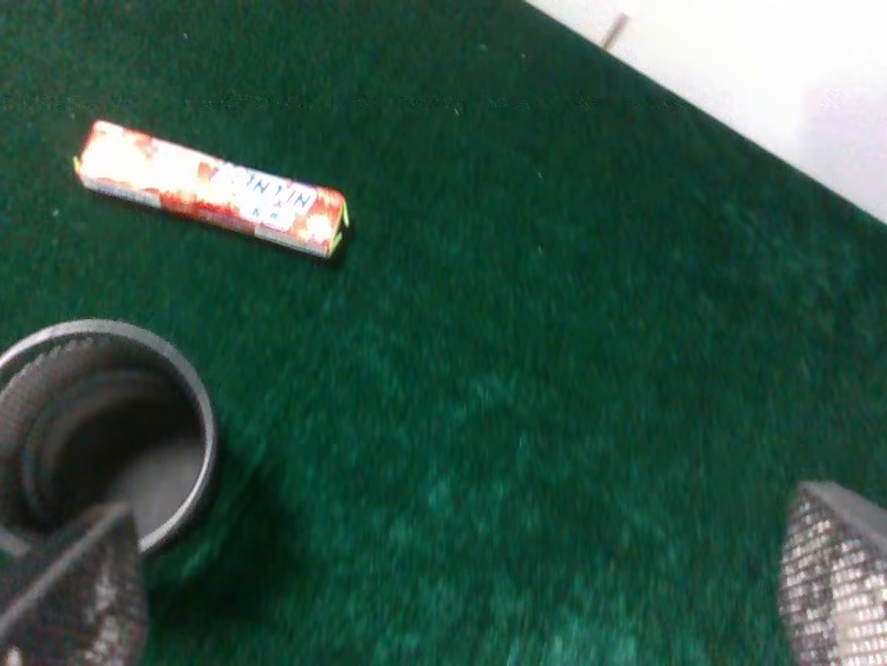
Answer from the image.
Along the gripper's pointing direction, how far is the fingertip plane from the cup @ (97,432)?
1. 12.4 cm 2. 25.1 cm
2
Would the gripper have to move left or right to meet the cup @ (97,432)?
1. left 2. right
1
